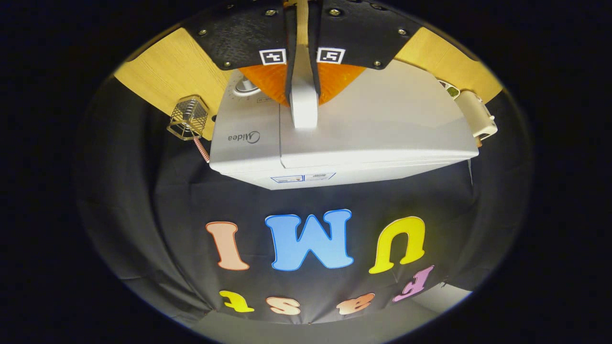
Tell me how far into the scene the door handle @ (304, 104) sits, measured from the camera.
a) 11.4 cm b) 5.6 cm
a
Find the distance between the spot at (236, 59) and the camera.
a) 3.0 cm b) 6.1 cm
b
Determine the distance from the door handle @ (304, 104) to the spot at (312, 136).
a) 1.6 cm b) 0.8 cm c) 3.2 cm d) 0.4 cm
c
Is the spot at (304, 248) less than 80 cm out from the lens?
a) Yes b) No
a
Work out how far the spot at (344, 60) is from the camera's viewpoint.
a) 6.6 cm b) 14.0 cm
a
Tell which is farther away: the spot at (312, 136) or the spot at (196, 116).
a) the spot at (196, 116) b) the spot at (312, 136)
a
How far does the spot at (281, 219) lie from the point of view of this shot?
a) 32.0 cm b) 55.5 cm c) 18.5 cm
b
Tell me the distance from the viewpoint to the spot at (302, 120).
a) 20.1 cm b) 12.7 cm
b
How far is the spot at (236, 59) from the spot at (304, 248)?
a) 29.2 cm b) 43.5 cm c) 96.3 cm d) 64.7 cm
d
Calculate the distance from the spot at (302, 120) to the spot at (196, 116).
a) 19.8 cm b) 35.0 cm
b
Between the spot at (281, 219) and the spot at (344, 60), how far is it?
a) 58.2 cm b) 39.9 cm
a
